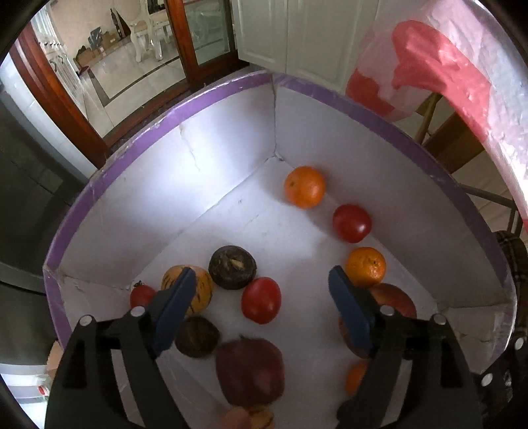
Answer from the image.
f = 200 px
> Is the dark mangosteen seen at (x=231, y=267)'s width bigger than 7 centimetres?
nope
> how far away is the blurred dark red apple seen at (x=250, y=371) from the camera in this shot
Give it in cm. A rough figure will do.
11 centimetres, roughly.
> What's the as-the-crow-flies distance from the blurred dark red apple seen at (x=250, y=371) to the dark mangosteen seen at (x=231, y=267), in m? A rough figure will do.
Estimated: 0.08 metres.
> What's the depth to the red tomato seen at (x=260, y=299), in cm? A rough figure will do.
It's 15 centimetres away.
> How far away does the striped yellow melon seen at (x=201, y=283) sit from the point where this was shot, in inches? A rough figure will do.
The camera is 6 inches from the striped yellow melon seen at (x=201, y=283).
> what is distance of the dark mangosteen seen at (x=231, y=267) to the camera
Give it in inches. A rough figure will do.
The camera is 6 inches from the dark mangosteen seen at (x=231, y=267).
